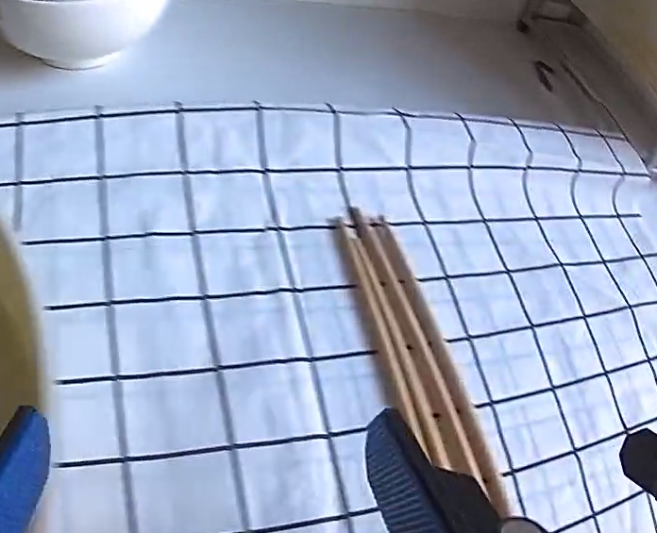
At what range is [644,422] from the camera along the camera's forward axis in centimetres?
32.0

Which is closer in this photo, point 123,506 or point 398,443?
point 398,443

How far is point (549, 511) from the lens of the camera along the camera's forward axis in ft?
0.888

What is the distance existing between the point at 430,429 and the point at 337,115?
0.191 meters

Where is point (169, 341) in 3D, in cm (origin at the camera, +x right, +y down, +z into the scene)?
(-7.4, 3.6, 26.2)

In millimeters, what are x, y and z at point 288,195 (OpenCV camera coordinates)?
(-23, -41, 331)

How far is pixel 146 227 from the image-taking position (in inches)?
11.52

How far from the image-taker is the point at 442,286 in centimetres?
33.0

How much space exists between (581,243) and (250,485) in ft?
0.937

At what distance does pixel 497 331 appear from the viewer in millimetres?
324

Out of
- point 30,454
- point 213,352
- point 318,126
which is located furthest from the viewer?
point 318,126

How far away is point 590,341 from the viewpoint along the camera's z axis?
34.1 cm

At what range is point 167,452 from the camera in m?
0.234

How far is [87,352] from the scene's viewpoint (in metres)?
0.248

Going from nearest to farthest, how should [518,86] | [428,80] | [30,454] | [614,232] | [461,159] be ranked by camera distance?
[30,454], [461,159], [614,232], [428,80], [518,86]

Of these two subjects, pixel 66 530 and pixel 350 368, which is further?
pixel 350 368

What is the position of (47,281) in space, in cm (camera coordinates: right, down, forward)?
(-13.7, 0.8, 26.0)

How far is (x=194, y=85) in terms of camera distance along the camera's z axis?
37.5 centimetres

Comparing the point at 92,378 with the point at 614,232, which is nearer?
the point at 92,378

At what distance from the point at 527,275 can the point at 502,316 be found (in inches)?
1.60

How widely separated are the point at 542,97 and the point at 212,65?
0.298m

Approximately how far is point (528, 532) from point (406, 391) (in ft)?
0.660

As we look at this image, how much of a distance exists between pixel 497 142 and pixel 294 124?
5.65 inches
